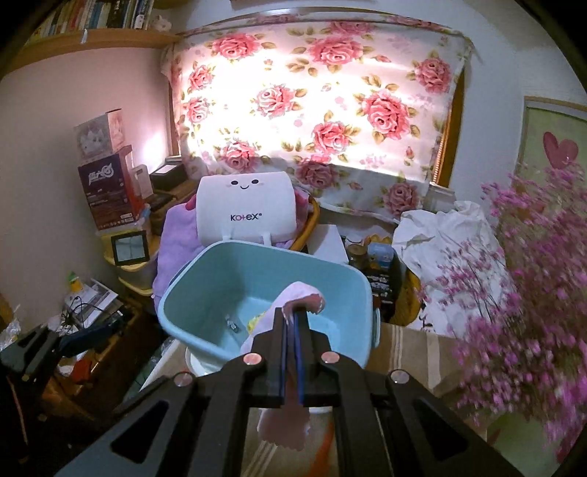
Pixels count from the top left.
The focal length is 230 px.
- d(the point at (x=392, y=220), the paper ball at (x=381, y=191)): no paper ball in this image
